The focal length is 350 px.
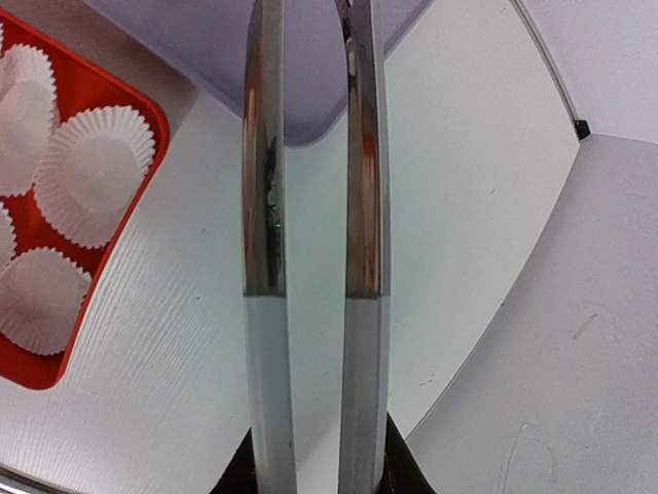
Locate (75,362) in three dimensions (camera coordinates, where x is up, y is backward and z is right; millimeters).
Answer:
(-86, -212, -185)

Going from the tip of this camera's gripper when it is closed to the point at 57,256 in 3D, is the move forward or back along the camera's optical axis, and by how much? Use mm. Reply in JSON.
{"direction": "forward", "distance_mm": 76}

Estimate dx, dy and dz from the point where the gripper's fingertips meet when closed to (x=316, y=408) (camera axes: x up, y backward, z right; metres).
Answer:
(-0.107, -0.235, -0.005)

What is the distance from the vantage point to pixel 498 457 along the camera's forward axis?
0.348m

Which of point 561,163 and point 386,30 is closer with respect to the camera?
point 386,30

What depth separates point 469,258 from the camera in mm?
362

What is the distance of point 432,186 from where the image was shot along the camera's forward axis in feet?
1.016

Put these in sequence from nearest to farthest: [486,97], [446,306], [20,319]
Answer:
[20,319] → [486,97] → [446,306]

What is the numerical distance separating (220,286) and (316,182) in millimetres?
104

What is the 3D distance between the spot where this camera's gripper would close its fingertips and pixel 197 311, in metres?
0.178

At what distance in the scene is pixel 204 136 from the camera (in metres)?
0.215

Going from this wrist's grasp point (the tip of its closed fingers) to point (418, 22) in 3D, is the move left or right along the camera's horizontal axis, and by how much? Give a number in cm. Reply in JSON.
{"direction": "right", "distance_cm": 8.5}

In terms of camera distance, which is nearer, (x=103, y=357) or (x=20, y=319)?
(x=20, y=319)

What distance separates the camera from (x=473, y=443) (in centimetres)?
38.0

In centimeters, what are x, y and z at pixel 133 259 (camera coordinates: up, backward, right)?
(-0.8, -21.5, -12.7)

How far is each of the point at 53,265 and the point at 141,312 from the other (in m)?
0.074

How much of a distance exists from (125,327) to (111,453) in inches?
5.40

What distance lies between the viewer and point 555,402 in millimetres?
333

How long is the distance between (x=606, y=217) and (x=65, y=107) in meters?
0.595

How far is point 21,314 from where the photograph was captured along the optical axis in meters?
0.172

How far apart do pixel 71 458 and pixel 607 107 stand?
78.0cm

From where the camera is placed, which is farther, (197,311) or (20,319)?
(197,311)

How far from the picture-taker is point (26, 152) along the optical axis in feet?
0.486

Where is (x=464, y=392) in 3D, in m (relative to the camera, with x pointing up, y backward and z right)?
(-0.190, -0.413, 0.187)

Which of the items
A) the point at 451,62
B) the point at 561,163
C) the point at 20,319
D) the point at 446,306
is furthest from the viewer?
the point at 561,163

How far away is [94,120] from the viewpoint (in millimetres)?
160

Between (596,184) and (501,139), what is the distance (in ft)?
0.765
